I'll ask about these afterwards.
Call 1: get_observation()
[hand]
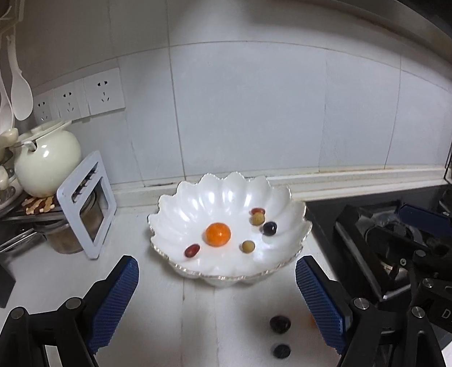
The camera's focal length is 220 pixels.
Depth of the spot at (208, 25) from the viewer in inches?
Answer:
14.0 inches
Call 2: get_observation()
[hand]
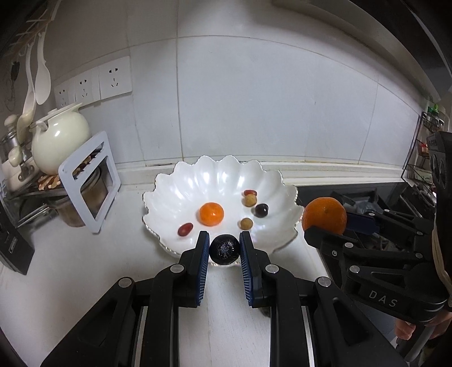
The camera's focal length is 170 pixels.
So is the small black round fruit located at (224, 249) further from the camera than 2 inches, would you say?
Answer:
yes
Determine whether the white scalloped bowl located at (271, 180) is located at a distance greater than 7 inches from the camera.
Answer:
yes
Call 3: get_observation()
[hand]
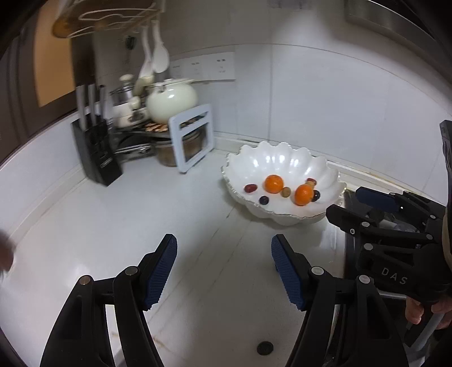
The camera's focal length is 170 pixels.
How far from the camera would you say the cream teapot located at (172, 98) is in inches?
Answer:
16.1 inches
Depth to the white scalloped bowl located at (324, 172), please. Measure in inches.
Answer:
15.5 inches
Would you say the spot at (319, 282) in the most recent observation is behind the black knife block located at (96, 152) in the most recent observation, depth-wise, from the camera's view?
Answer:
no
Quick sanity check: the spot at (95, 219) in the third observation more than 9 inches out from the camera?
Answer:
yes
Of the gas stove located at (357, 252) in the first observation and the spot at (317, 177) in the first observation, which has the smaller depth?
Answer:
the gas stove located at (357, 252) in the first observation
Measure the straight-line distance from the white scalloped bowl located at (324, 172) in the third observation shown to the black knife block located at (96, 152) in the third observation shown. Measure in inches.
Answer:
25.3 inches
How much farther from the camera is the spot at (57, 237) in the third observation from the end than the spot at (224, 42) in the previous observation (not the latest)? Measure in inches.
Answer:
3.4 inches
